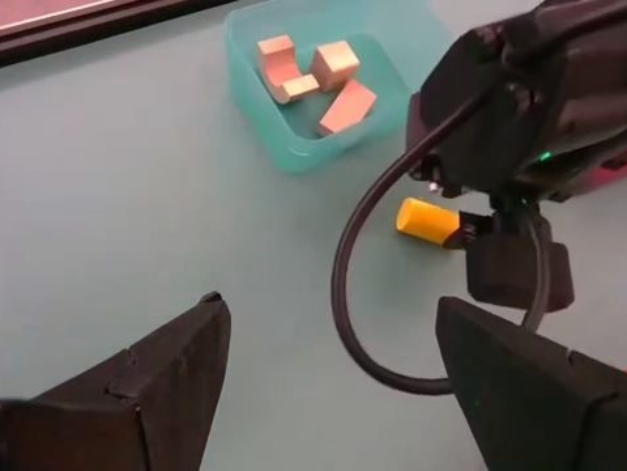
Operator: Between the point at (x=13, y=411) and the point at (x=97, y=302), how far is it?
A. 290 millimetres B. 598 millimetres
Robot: A
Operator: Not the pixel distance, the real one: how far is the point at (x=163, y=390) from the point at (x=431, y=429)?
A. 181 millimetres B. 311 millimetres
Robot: B
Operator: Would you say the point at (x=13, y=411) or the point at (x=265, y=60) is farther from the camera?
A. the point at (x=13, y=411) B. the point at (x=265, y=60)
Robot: B
